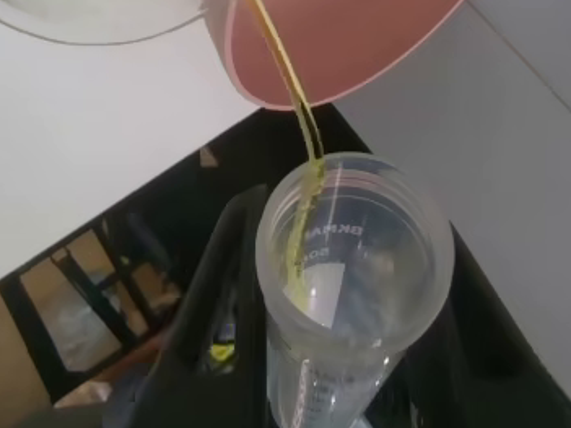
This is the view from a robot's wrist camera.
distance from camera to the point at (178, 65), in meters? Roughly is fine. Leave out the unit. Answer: 0.30
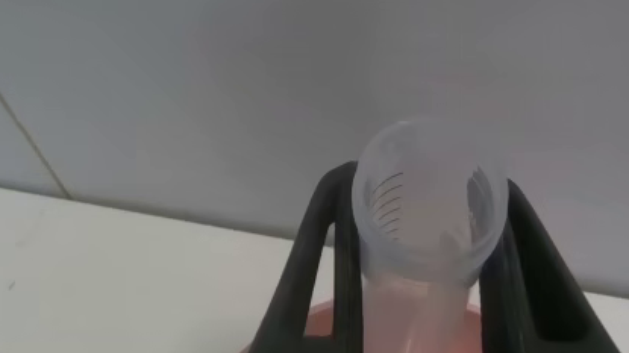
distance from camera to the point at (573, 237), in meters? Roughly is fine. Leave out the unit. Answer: 0.23
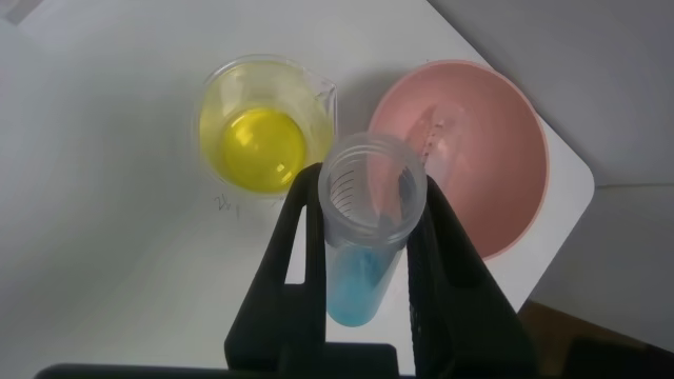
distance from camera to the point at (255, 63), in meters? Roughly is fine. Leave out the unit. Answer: 0.29
